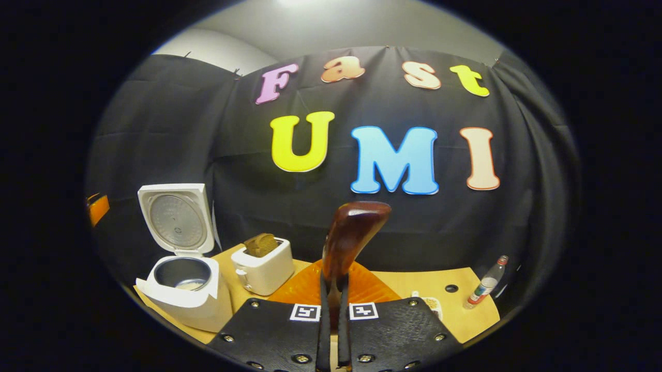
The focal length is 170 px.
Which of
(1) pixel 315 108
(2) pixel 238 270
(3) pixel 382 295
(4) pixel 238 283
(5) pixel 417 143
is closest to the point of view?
(3) pixel 382 295

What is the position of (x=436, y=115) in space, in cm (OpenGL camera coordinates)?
(42.9, 33.8, -51.2)

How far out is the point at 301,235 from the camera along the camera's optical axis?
69.9 cm

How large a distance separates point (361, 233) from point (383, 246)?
0.604 metres

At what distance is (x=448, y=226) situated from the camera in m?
0.520

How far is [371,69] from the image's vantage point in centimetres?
57.5

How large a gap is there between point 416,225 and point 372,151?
0.364 metres

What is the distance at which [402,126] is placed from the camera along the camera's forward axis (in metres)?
0.561

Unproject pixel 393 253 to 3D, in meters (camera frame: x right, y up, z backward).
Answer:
(0.253, -0.298, -0.590)

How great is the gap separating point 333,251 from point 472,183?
0.686m

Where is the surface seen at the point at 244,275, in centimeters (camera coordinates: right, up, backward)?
(-24.1, -27.3, -35.4)

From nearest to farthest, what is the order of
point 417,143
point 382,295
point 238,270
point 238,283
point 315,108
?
point 382,295 < point 238,270 < point 238,283 < point 417,143 < point 315,108

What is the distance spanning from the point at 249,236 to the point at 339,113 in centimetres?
81.8

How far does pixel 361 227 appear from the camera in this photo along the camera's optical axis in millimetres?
77

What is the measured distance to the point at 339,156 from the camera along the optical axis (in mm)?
640

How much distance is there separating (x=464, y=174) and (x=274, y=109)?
0.930m

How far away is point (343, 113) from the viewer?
62.7cm

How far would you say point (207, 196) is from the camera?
79.6 centimetres

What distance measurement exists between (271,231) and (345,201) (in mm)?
397

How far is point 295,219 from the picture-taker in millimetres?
703

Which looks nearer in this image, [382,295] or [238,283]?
[382,295]

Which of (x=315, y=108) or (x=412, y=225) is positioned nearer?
(x=412, y=225)

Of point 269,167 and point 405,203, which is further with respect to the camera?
point 269,167
